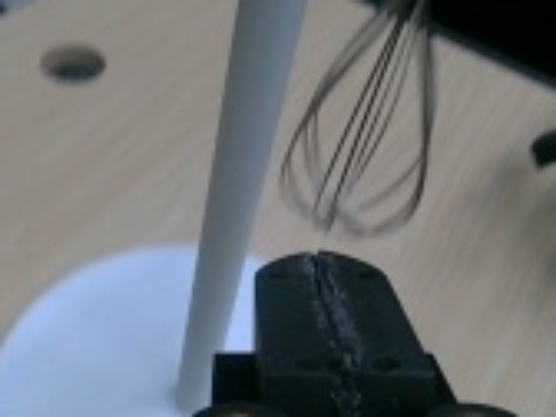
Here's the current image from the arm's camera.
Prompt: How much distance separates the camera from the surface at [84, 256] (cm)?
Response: 43.4 cm

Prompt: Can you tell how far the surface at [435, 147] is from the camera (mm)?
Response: 563 mm

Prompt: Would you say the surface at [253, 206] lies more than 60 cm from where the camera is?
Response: no

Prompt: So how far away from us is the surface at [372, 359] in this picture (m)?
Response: 0.080 m

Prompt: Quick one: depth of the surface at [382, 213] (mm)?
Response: 504 mm

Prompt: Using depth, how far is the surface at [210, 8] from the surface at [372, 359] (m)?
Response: 0.598 m

